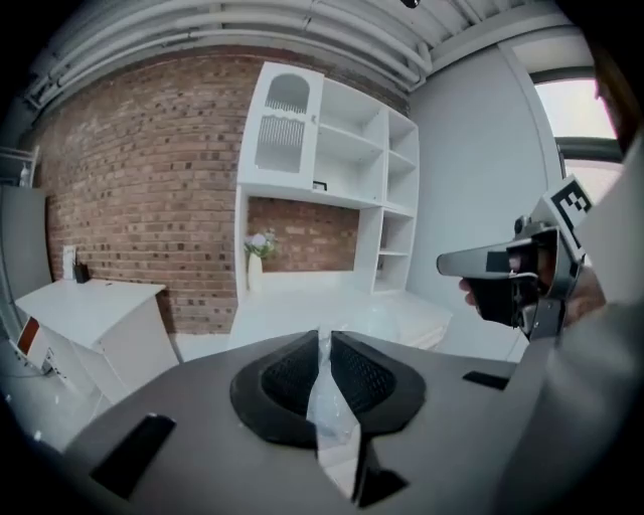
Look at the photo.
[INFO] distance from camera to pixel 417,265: 46.2 inches
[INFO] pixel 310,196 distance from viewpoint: 28.1 inches
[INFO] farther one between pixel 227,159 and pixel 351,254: pixel 351,254
